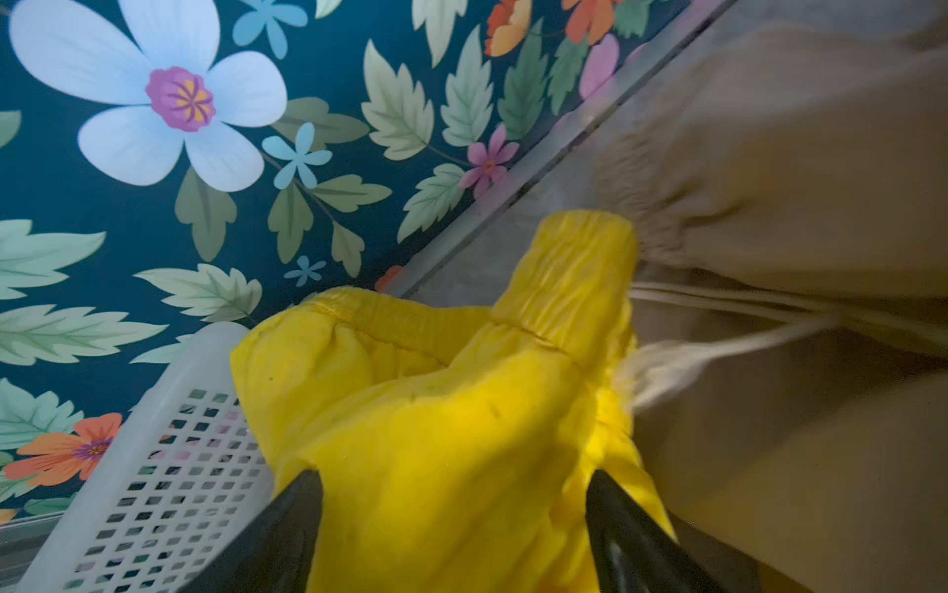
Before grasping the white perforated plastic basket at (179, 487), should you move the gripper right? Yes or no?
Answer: no
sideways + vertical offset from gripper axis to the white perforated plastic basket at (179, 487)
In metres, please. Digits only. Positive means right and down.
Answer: -0.186, 0.120
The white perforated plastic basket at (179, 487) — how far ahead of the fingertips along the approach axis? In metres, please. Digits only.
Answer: 0.089
